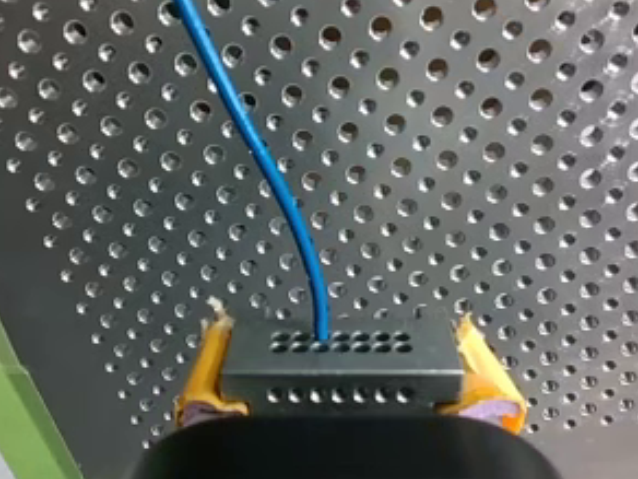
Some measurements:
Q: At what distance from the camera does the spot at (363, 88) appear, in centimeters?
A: About 27.4 cm from the camera.
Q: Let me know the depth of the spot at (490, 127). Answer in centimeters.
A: The depth is 27.9 cm.
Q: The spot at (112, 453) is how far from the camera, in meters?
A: 0.397 m or so.
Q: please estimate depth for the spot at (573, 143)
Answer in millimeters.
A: 281 mm.
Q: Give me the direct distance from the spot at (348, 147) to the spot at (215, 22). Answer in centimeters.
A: Somewhere around 7.4 cm.
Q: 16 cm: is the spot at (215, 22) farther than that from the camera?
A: yes
